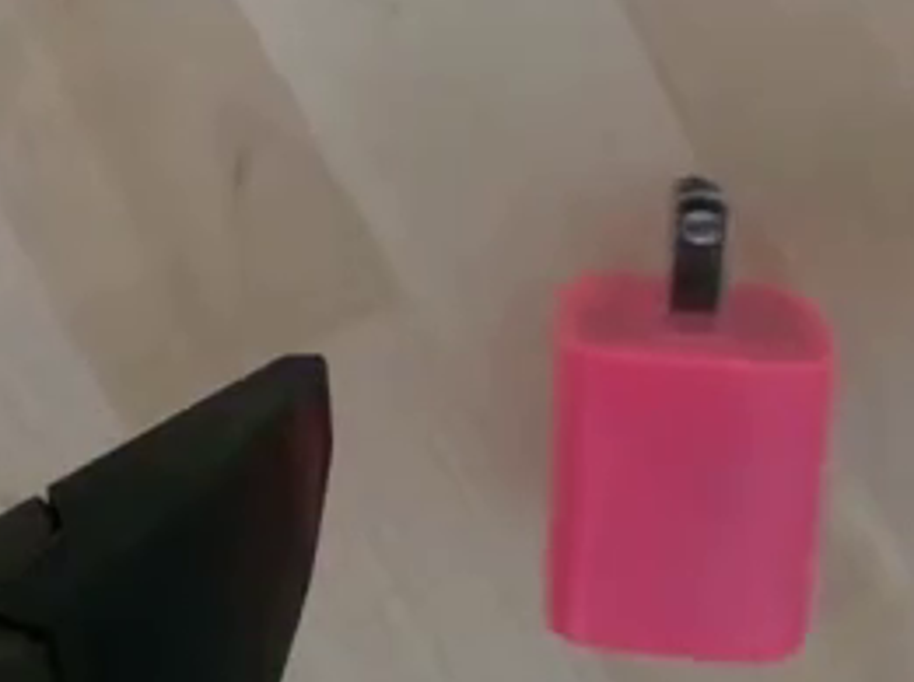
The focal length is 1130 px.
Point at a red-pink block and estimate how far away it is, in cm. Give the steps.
Position in the image: (691, 466)
Edges: (554, 411), (827, 425)
Apparent size = √((827 − 554)² + (425 − 411)²) = 273 px
Physical size ≈ 3.1 cm
Distance = focal length × physical size ÷ apparent size = 1130 × 3.1 ÷ 273 = 12.8 cm
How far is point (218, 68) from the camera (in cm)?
16.3
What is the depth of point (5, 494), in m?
0.178
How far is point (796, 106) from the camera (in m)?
0.156
